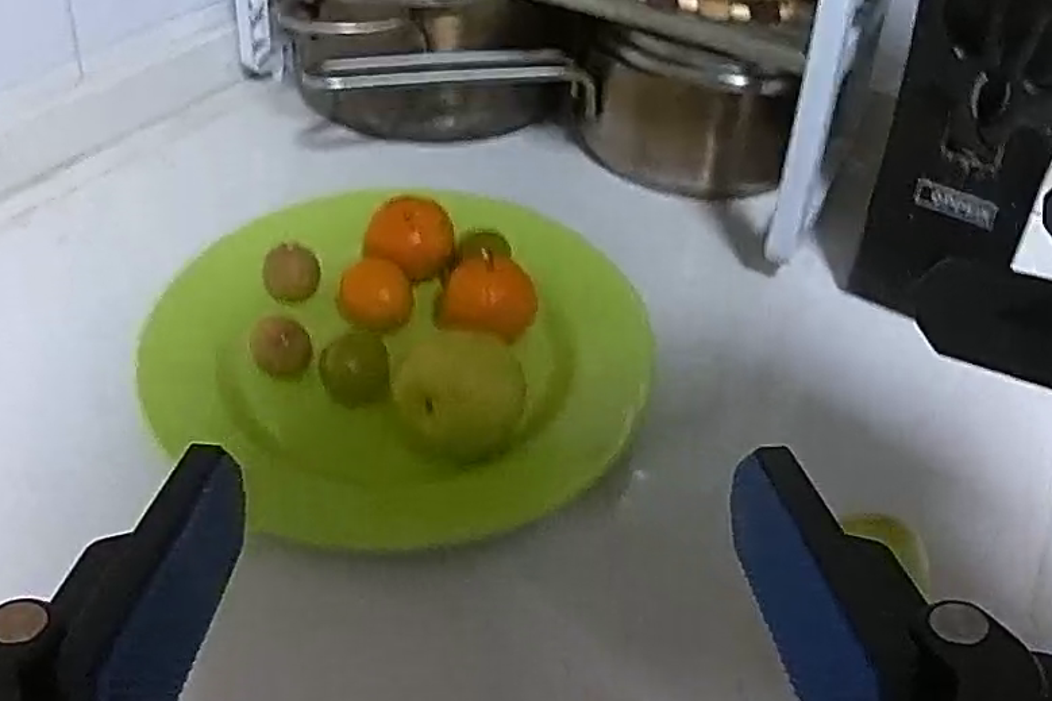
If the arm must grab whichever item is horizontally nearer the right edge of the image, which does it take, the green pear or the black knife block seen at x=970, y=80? the black knife block
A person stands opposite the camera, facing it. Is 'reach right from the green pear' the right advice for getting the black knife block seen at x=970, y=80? no
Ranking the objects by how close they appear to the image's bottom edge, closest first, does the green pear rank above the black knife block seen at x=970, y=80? yes
